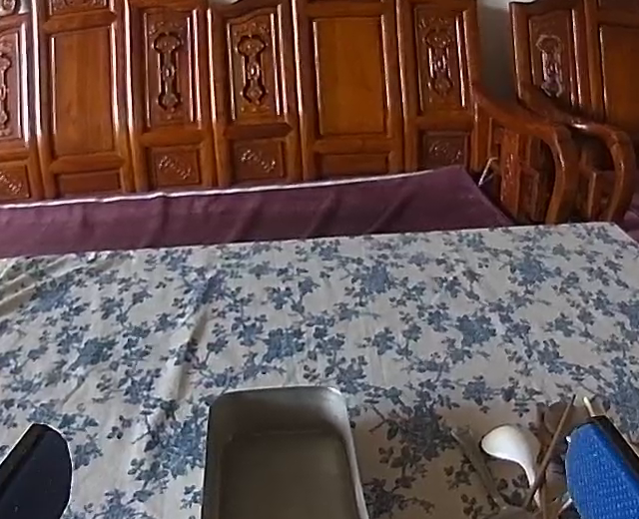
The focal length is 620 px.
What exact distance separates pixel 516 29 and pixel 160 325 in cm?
128.3

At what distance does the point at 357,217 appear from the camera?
1.333 m

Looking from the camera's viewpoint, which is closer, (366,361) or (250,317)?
(366,361)

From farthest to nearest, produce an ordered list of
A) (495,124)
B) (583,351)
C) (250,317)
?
(495,124) > (250,317) > (583,351)

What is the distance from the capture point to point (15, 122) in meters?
1.517

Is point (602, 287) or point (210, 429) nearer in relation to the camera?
point (210, 429)

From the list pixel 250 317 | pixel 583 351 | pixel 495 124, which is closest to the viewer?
pixel 583 351

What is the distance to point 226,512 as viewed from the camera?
1.592 feet

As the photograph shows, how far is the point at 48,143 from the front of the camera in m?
1.532

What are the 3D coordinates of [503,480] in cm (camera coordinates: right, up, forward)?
(16.4, -19.8, 50.7)

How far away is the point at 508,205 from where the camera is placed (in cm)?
134.9

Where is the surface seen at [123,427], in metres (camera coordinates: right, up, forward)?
(-0.199, -0.171, 0.585)

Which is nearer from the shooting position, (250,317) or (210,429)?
(210,429)

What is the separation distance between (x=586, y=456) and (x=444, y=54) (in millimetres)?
1565

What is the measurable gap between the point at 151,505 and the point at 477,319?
452mm

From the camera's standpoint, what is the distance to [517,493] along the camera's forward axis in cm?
49.1

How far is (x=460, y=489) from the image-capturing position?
50.2cm

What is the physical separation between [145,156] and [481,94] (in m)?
0.884

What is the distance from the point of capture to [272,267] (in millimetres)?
892

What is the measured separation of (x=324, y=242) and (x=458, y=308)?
0.273 metres

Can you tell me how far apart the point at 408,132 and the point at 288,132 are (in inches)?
12.38

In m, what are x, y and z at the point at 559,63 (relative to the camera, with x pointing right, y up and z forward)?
(0.666, 0.543, 1.552)

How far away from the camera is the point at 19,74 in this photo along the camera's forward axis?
1491 mm
